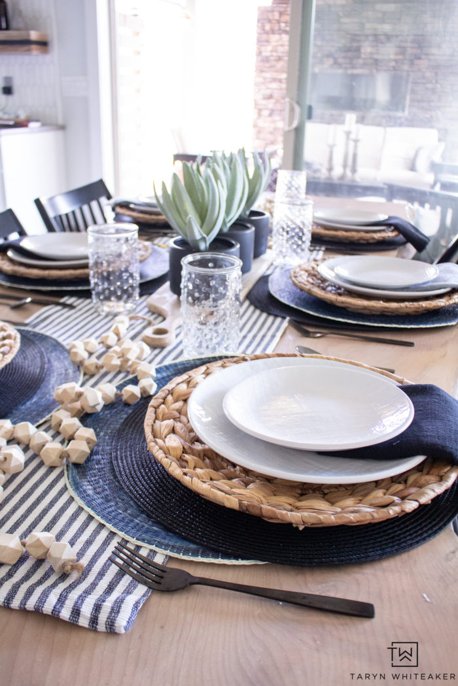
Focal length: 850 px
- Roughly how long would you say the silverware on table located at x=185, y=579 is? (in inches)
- That's around 8 in.
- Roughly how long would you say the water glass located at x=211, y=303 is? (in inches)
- That's around 5 in.
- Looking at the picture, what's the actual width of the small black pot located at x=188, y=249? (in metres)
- Something like 0.09 m.
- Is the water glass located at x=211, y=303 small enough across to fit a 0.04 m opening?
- No.
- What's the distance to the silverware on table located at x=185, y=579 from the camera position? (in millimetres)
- Roughly 681 mm.
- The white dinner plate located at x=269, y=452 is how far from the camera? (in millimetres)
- 761 mm or so.
